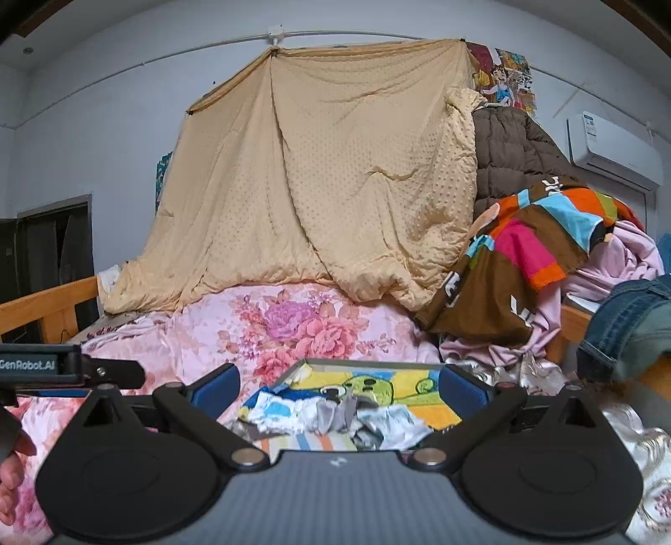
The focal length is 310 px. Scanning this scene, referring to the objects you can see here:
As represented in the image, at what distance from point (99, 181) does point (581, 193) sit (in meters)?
1.979

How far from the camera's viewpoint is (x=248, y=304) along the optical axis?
0.794 m

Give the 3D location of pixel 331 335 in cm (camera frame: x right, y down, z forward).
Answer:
(-2.0, 10.2, 73.1)

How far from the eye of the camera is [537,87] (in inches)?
42.80

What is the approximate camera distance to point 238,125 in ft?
3.530

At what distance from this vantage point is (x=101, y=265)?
127.8 cm

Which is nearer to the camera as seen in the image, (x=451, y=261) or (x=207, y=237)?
(x=451, y=261)

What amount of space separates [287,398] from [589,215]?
68.0 cm

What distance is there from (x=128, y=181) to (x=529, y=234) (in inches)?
64.54

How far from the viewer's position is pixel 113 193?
122.4 centimetres

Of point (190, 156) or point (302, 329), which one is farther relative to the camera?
point (190, 156)

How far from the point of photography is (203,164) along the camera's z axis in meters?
1.098

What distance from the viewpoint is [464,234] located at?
743mm

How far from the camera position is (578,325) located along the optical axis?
42.3 cm

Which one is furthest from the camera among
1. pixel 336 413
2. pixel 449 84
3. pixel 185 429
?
pixel 449 84

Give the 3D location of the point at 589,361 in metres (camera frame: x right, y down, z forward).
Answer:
(0.340, 0.095, 0.315)

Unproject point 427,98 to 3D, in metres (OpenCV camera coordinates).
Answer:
(0.343, -0.755, 1.013)

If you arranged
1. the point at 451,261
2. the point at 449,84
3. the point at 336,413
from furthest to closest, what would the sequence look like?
the point at 449,84 > the point at 451,261 > the point at 336,413

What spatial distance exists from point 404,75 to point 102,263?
170.4 centimetres

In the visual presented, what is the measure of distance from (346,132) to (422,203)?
1.509 ft

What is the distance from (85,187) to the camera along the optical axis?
121.6 cm

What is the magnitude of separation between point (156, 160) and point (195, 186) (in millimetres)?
384
